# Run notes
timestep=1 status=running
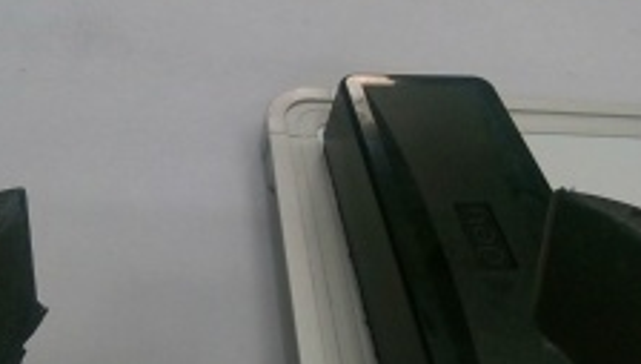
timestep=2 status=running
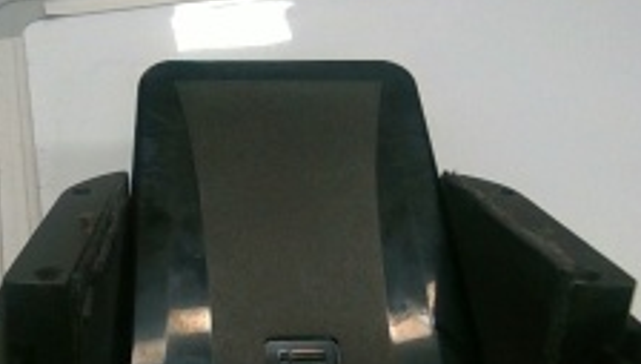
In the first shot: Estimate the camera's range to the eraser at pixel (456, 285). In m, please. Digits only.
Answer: 0.147
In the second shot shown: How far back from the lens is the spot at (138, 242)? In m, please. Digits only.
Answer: 0.087
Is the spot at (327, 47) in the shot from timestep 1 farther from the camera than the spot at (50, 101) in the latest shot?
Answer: yes
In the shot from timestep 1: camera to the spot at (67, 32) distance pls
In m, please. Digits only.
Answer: 0.242
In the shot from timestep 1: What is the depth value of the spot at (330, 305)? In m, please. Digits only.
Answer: 0.169
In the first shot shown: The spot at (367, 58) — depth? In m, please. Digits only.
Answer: 0.270
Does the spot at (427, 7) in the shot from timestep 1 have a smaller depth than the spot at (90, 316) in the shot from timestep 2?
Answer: no
